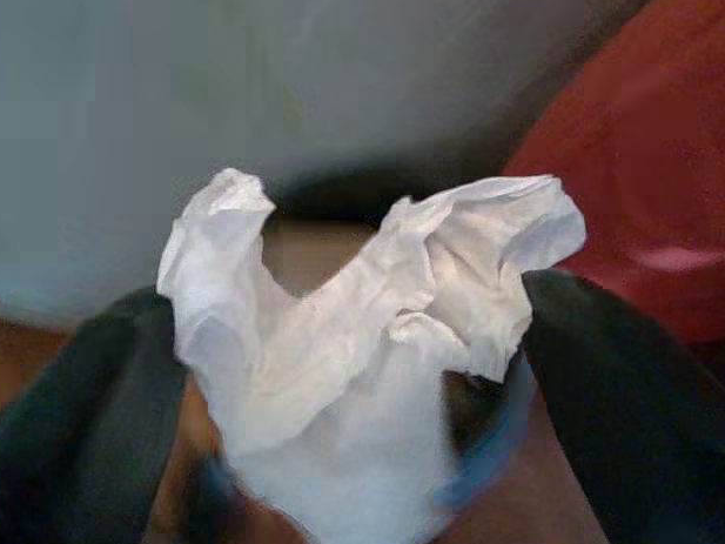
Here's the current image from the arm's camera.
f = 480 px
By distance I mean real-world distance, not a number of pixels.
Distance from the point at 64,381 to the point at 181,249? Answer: Around 1.2 in.
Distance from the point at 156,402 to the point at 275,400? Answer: Around 0.9 in.
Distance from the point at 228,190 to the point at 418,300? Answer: Around 1.7 in.
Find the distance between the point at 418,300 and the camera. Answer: It's about 3.8 in away.
